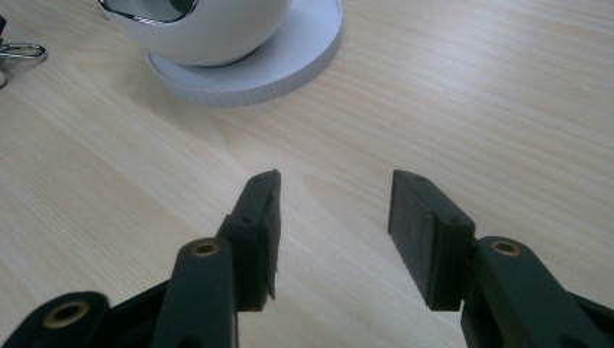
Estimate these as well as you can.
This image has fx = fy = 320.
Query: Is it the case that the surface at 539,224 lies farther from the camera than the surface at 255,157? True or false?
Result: false
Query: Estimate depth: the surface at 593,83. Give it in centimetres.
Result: Estimated at 20.2 cm.
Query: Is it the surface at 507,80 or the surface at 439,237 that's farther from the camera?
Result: The surface at 507,80 is further away.
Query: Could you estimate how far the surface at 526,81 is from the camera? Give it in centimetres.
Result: The surface at 526,81 sits about 20.8 cm away.
